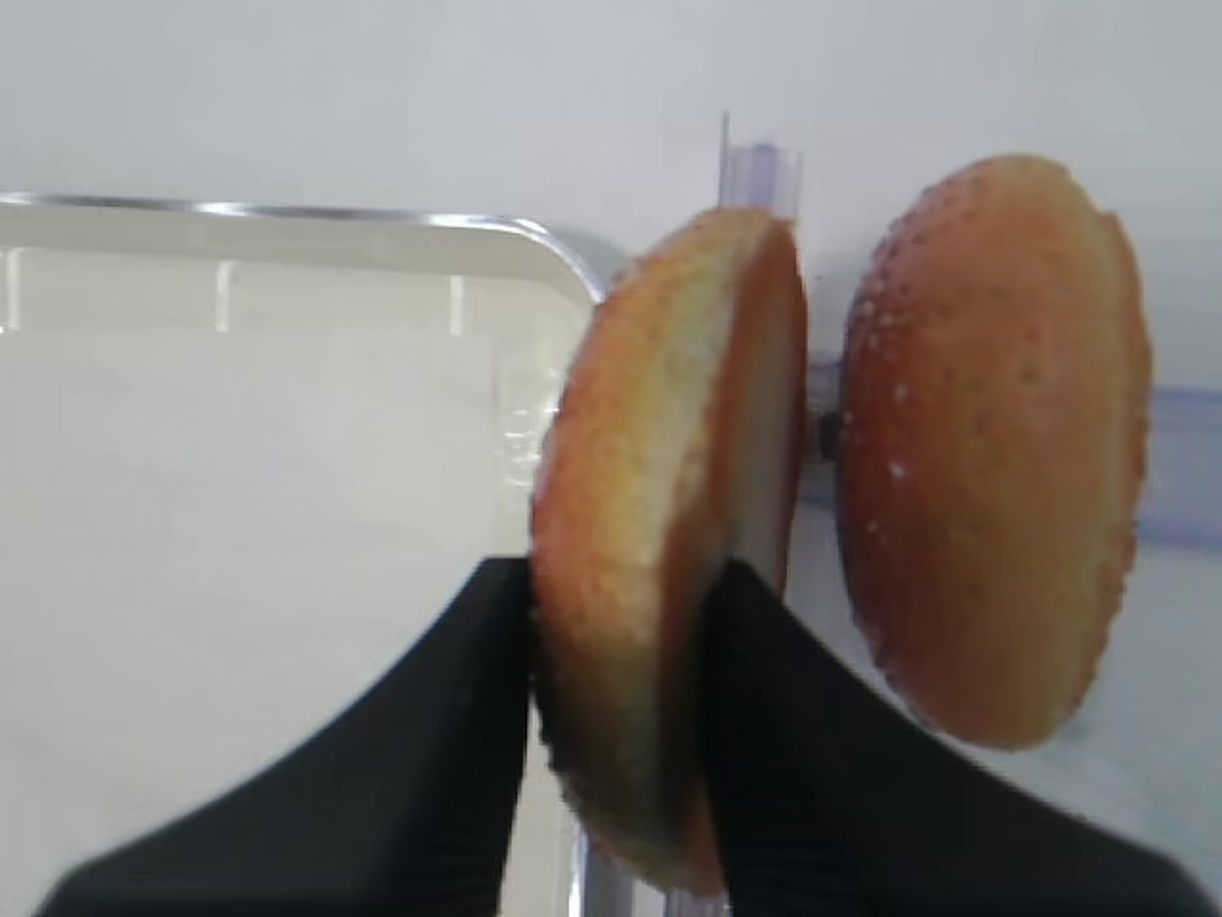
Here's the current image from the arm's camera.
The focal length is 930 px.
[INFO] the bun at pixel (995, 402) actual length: 87mm
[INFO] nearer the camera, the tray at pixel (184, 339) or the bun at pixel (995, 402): The bun
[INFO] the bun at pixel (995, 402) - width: 44mm
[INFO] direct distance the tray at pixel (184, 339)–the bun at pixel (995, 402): 206mm
